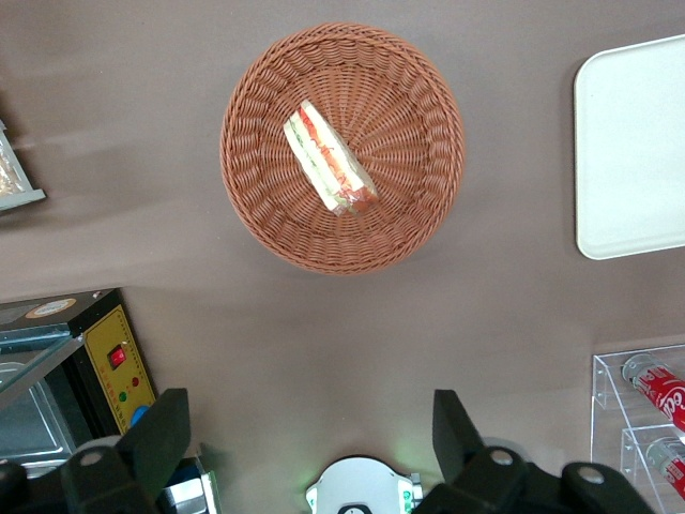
Point to the sandwich, then give the depth in meters.
(326,161), 0.45 m
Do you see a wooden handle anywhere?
no
Give a pixel on any basket, and its distance along the optical axis in meters.
(268,203), 0.55 m
